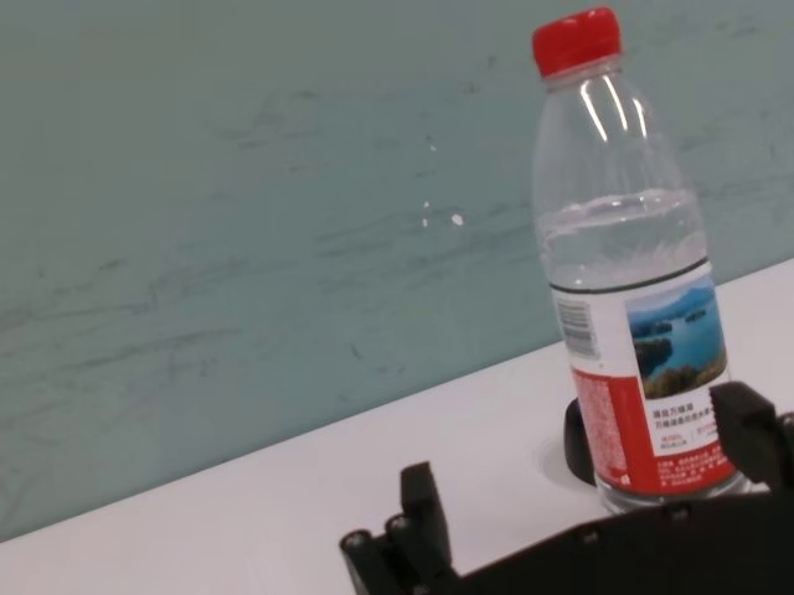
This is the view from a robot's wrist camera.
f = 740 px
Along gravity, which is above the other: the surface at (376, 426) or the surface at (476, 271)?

The surface at (476, 271).

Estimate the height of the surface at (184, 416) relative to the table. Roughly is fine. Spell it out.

Four centimetres.

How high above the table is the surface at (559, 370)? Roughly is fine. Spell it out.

Zero centimetres.

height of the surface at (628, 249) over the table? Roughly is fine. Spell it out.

Fourteen centimetres.

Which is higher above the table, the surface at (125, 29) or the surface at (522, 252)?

The surface at (125, 29).

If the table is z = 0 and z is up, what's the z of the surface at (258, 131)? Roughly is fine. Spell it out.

Twenty-two centimetres.

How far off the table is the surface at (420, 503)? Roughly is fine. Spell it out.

Twelve centimetres.

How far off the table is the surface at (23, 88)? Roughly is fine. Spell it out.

Twenty-eight centimetres.

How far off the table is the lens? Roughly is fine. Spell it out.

Twenty-one centimetres.

